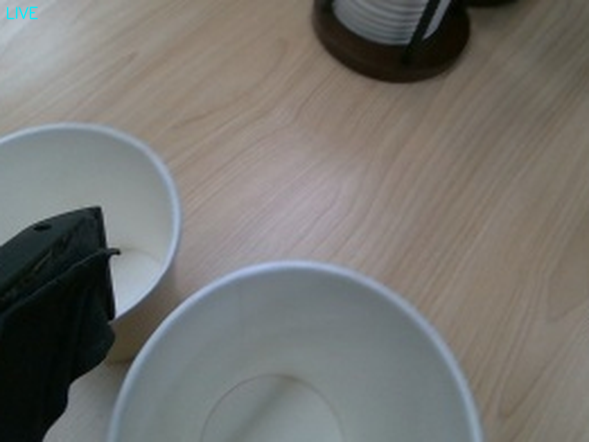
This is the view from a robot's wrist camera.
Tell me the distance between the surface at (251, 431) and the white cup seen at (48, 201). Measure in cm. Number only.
12.7
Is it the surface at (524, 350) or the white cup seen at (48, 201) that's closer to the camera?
white cup seen at (48, 201)
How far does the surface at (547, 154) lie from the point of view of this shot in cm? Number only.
29.9
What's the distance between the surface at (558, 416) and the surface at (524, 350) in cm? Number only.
3.2
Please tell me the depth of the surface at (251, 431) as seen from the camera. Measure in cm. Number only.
21.3
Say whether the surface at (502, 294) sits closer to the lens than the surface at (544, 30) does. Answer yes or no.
Yes.
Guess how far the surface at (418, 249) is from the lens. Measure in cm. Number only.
26.1
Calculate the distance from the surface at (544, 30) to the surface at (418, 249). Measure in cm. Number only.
21.3
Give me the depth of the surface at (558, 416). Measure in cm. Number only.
22.8
